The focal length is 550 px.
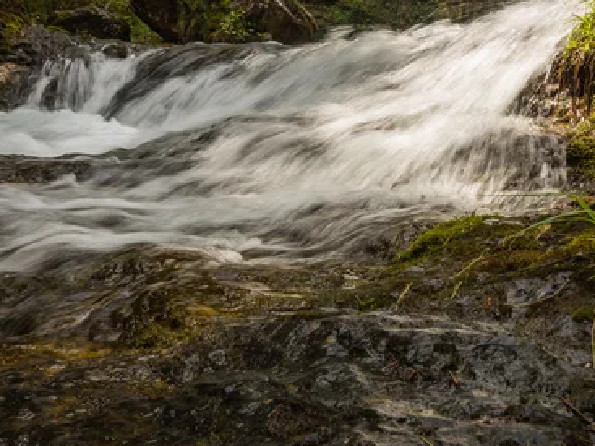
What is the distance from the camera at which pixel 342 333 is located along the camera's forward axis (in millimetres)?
1659

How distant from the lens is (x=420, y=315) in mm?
1756

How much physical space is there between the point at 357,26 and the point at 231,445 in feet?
42.9

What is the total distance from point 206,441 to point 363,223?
1.98 metres

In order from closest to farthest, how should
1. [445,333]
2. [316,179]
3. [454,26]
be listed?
[445,333]
[316,179]
[454,26]

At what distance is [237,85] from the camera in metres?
7.89

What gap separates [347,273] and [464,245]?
515 mm

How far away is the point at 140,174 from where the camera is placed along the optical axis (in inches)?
194

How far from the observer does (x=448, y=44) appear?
662 cm

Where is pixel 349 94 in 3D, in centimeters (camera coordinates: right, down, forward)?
(61, -149, 634)

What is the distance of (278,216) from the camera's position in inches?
137

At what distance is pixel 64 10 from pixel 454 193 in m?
10.7

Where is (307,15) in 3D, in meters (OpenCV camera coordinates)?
(0.22, -4.43, 11.73)

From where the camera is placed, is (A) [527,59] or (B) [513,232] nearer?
(B) [513,232]

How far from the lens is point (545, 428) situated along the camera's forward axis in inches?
46.0

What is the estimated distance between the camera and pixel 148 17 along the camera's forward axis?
442 inches

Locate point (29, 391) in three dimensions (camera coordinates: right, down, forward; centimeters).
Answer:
(-67, 43, 147)

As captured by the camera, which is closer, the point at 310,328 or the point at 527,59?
the point at 310,328

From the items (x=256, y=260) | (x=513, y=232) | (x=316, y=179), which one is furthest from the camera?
(x=316, y=179)

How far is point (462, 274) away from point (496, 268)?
0.13 m

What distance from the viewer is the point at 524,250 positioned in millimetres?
2079

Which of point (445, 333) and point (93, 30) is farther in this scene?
point (93, 30)

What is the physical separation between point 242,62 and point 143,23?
4375 millimetres
